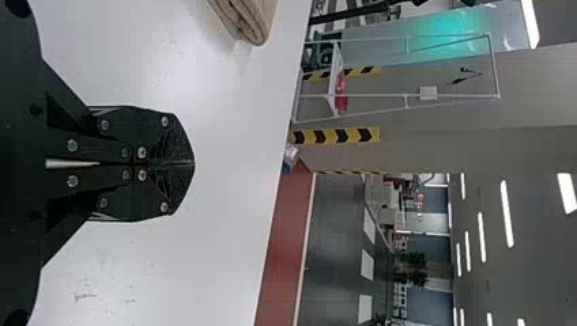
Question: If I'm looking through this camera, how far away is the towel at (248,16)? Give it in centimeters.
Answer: 42.3 centimeters

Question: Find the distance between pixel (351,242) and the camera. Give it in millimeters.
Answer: 5451 millimeters

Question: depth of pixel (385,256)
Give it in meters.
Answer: 10.318 meters

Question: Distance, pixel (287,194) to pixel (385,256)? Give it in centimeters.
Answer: 875.9 centimeters

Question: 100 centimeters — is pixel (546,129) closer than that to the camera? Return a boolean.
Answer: false

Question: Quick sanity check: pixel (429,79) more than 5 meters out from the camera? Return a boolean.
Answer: false

